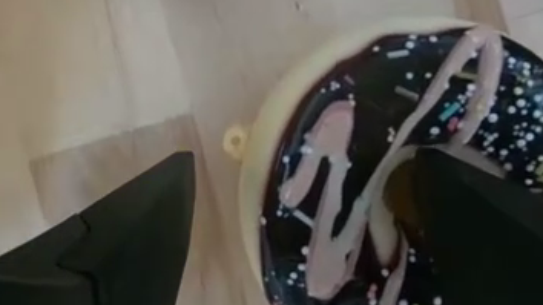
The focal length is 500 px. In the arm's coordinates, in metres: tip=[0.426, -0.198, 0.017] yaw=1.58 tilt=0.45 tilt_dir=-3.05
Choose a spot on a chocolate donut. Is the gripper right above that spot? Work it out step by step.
Chocolate donut: at (382, 88)
Spot straight below the gripper: (311, 171)
Error right in the picture ≈ 0.014 m
Error up in the picture ≈ 0.018 m
Picture right, in the arm's axes = (cos(yaw), sin(yaw)) = (cos(1.58), sin(1.58)) = (-0.009, 1.000)
Picture up, in the arm's axes = (-sin(yaw), cos(yaw)) = (-1.000, -0.009)
Move = error right × picture right + error up × picture up = 0.014 × (-0.009, 1.000) + 0.018 × (-1.000, -0.009) = (-0.018, 0.014) m
Goal = tip + move = (0.426, -0.198) + (-0.018, 0.014) = (0.408, -0.184) m
Length of the move = √((-0.018)² + 0.014²) = 0.023 m
Lined up (within 0.02 m)? 0.023 ≥ 0.02, so no
